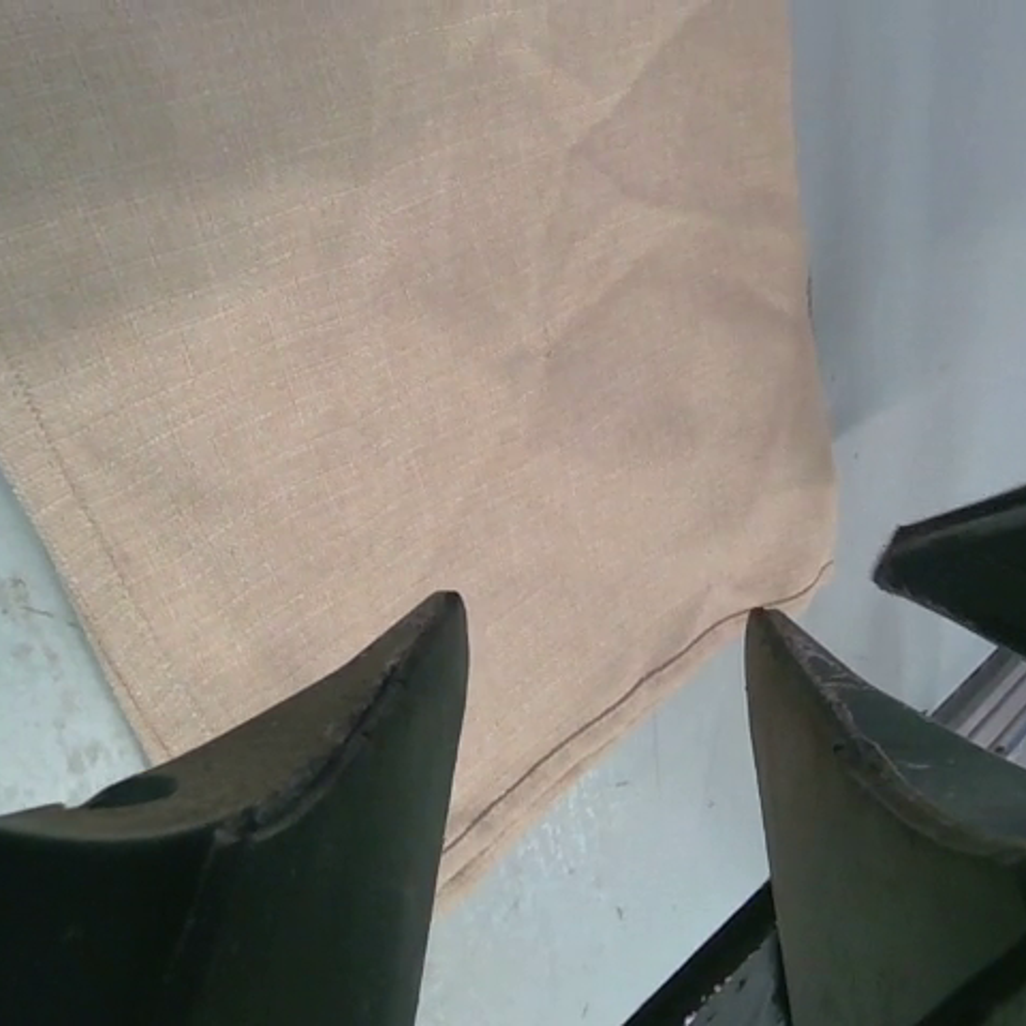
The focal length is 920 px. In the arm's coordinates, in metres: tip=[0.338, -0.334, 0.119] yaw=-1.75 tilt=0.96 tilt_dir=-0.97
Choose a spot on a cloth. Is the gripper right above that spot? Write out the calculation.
Cloth: at (347, 261)
Spot straight below the gripper: (287, 508)
Offset right in the image ≈ 0.020 m
Offset up in the image ≈ 0.058 m
Image right, in the arm's axes = (cos(yaw), sin(yaw)) = (cos(-1.75), sin(-1.75)) = (-0.178, -0.984)
Image up, in the arm's axes = (-sin(yaw), cos(yaw)) = (0.984, -0.178)
Move = offset right × image right + offset up × image up = 0.020 × (-0.178, -0.984) + 0.058 × (0.984, -0.178) = (0.054, -0.030) m
Goal = tip + move = (0.338, -0.334) + (0.054, -0.030) = (0.392, -0.364) m
Distance to move = √(0.054² + (-0.030)²) = 0.062 m
Lined up (within 0.02 m)? 0.062 ≥ 0.02, so no
